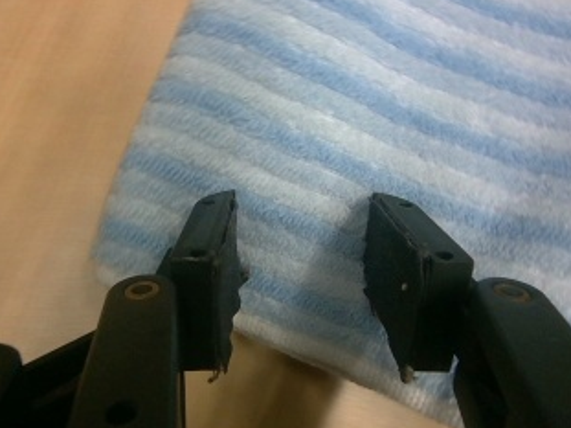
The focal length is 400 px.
please estimate depth for the striped towel at 390,149
Answer in a sentence. It's 108 mm away.
What is the distance between the camera and the point at 267,39? Answer in a sentence. The camera is 113 mm from the point at 267,39.
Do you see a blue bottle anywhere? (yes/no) No.
